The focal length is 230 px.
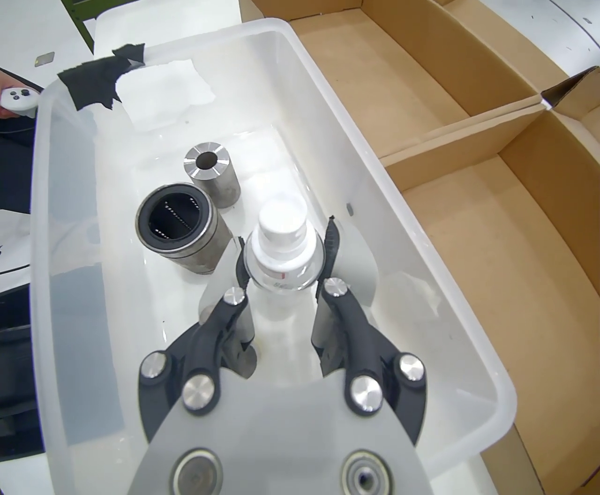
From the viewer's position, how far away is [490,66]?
0.223 m

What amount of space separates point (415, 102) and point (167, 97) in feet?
0.919

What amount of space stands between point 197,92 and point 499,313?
33.5 cm

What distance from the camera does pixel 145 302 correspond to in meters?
0.192

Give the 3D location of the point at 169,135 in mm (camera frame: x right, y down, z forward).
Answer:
(-123, -104, 224)

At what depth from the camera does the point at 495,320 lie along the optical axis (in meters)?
0.185

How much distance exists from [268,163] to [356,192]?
127 millimetres

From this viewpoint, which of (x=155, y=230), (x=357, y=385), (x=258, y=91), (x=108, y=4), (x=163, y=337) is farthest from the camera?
(x=108, y=4)

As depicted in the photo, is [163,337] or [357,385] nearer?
[357,385]

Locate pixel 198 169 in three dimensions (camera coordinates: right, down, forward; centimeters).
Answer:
(-7.4, -5.5, 17.9)

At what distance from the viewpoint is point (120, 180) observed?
228 mm

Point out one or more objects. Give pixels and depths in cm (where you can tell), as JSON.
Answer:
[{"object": "steel sleeve", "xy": [211, 174], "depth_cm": 17.8}, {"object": "linear bearing", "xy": [180, 225], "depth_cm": 17.6}, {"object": "small clear spray bottle", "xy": [282, 235]}]

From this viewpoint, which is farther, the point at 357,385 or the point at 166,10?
the point at 166,10

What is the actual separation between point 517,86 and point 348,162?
0.237m

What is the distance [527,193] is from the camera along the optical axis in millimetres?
228

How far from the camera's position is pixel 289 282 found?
9.9 centimetres

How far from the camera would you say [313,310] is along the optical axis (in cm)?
19.2

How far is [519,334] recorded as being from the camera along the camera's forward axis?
18.0cm
